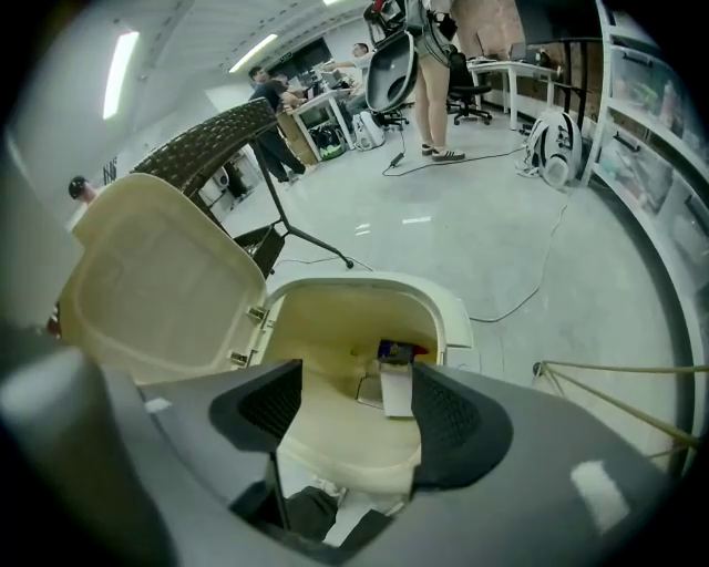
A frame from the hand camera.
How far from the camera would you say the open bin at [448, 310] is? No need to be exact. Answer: approximately 14 cm
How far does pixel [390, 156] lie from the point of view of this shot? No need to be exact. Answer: approximately 129 cm
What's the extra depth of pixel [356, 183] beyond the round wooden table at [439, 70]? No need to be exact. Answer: I don't see a round wooden table.
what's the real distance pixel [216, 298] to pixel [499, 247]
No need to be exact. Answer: approximately 83 cm
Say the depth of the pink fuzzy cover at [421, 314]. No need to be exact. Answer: I don't see a pink fuzzy cover.
